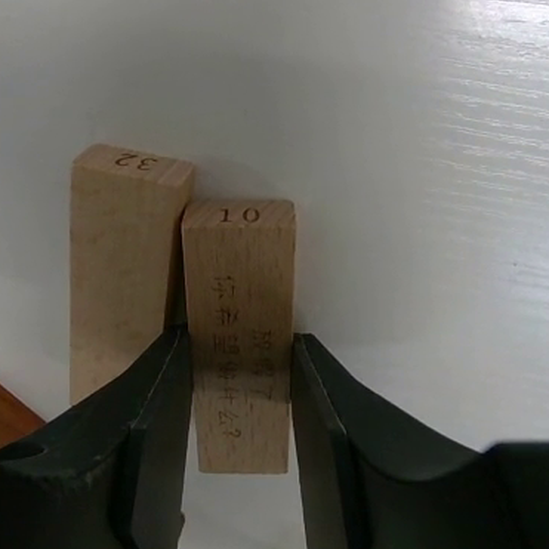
Q1. distance from fingertips to the tan plank seen at (236,240)? I need it in meters.
A1. ~0.035 meters.

